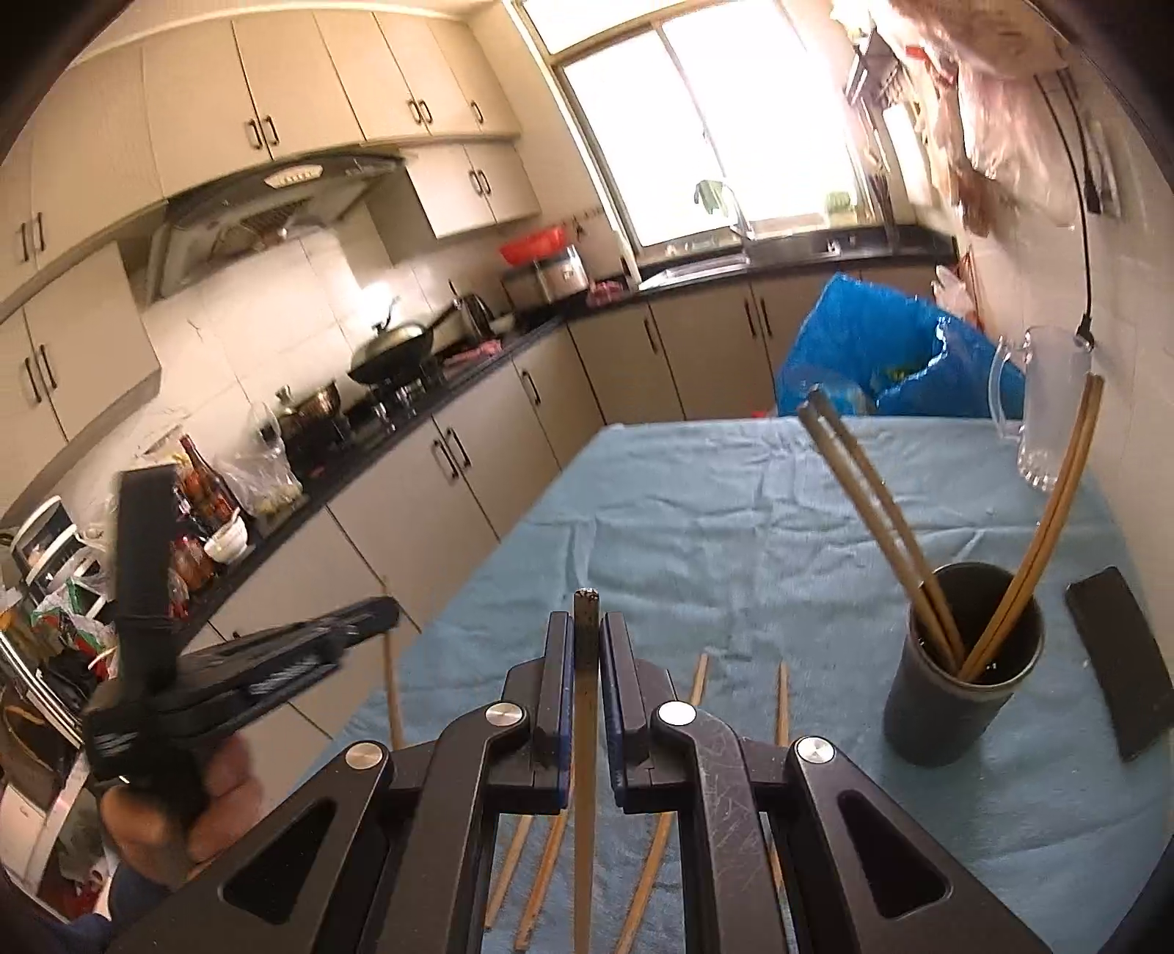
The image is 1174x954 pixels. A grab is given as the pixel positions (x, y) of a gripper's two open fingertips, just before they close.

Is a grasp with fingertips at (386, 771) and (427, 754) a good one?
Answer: No

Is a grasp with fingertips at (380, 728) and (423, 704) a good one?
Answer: Yes

